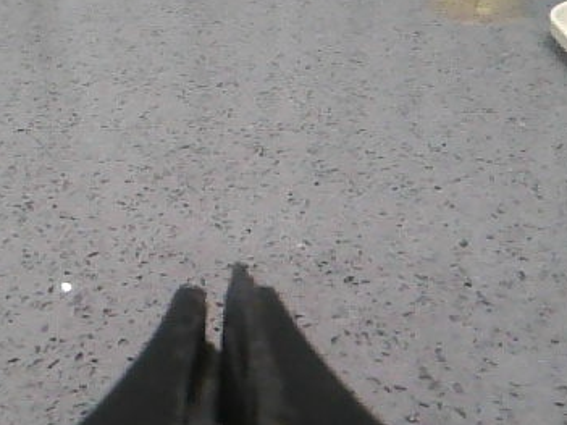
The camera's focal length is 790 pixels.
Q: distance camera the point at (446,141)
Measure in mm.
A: 306 millimetres.
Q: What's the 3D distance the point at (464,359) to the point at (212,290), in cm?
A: 7.0 centimetres.
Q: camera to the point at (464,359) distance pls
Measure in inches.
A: 8.1 inches.
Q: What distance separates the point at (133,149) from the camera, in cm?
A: 29.5 centimetres.
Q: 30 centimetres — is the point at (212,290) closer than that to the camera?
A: Yes.
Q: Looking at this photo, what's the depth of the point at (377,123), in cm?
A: 31.8 centimetres.
